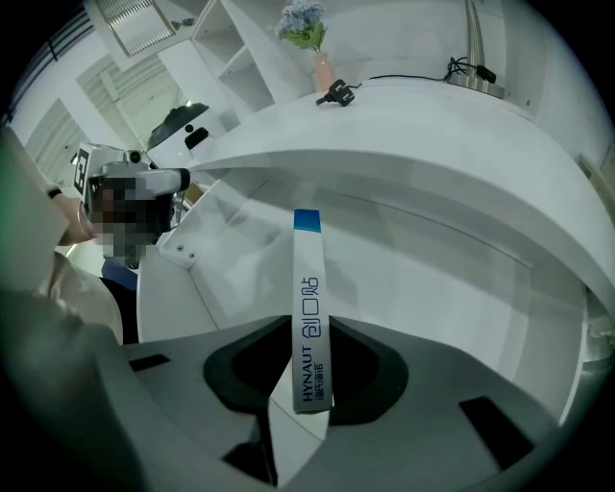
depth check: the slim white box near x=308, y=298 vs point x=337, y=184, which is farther point x=337, y=184
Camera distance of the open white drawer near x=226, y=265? 0.235 m
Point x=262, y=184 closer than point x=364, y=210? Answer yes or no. no
